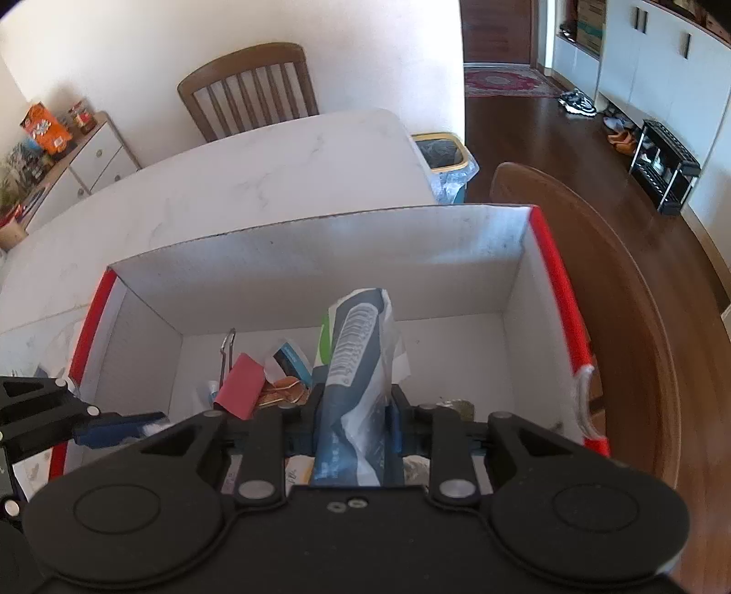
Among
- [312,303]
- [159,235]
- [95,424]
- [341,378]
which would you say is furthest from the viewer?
[159,235]

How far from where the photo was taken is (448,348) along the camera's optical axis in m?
0.234

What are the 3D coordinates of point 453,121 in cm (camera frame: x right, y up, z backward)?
(35.2, 70.1, -107.8)

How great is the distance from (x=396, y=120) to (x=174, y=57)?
3.119ft

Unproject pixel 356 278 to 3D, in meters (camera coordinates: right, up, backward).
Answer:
(-0.001, 0.021, -0.210)

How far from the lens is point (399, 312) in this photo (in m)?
0.241

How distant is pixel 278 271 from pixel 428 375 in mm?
121

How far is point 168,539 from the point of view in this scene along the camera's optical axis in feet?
0.129

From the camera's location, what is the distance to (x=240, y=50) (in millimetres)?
761

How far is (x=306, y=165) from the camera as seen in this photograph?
0.383 meters

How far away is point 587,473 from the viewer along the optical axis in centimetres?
5.3

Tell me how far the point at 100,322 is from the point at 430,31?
1.146m

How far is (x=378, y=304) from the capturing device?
0.412 feet

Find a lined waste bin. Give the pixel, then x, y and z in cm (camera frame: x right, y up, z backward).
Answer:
(445,157), at (31.6, 55.8, -111.4)

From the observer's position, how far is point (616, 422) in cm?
18.9

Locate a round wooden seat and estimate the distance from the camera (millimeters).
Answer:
(594,273), 229 millimeters

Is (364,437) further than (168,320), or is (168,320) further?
(168,320)

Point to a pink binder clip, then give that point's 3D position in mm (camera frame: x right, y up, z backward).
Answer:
(240, 386), at (-77, -49, -211)

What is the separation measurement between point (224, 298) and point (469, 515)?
219mm

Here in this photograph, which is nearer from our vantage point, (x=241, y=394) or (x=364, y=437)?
(x=364, y=437)
